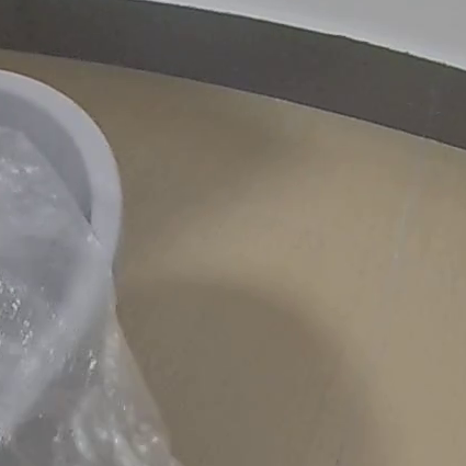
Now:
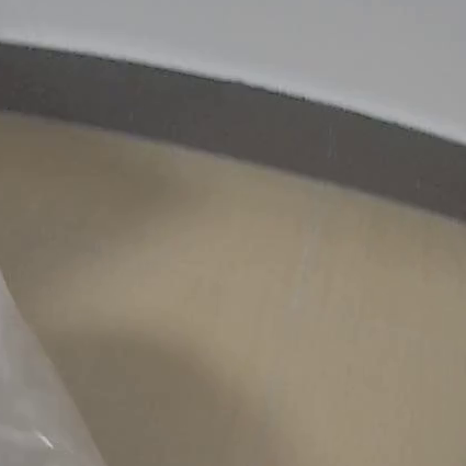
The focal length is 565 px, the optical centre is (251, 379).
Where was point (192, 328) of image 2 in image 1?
[299, 280]
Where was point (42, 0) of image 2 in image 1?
out of view
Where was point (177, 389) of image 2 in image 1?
[284, 338]
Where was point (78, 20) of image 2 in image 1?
out of view
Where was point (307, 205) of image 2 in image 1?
[410, 162]
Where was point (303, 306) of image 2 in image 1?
[405, 262]
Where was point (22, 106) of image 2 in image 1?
[128, 60]
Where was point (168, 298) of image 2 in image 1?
[276, 250]
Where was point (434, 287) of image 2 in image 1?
out of view
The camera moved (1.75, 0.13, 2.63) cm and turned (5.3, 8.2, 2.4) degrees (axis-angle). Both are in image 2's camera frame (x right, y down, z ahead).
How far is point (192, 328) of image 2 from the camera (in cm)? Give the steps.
In image 1: (299, 280)
Lens distortion: small
With the camera's turn undone = (299, 280) rotated by (-5.3, -8.2, -2.4) degrees = (215, 333)
Parallax in x = 215 - 192 = 23 px
Pixels from centre = 215 - 251 = -36 px
Depth = (focal length * move right - pixels from centre * move ahead) / parallax = (565 * 1.75 - (-36) * 2.63) / 23 = (988.75 - (-94.68)) / 23 = 1083.43 / 23 = 47.1 cm
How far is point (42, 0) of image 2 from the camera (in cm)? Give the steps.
In image 1: out of view, so can't triangulate
Depth by eye ≈ 51.5 cm
